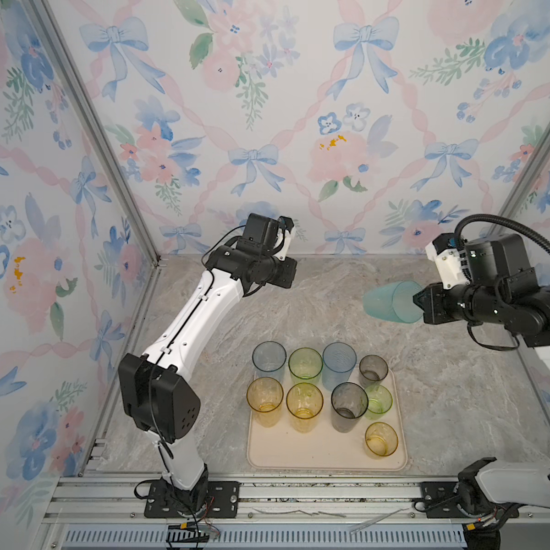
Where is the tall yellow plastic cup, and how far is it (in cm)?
(299, 401), 82.3 cm
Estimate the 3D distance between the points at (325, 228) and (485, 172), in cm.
51.9
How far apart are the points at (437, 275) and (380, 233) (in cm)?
24.7
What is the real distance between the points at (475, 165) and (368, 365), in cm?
67.4
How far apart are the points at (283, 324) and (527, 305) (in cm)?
72.9
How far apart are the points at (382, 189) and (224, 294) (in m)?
0.74
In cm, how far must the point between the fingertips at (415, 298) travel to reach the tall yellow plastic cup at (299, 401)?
36.9
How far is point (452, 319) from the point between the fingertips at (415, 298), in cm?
10.4
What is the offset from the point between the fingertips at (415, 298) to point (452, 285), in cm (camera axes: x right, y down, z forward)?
2.8, -2.3, -9.9
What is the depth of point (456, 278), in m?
0.57
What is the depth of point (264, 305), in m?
1.11
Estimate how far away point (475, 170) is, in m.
1.03
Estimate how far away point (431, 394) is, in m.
0.92
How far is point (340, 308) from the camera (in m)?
1.10
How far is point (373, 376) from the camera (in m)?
0.94
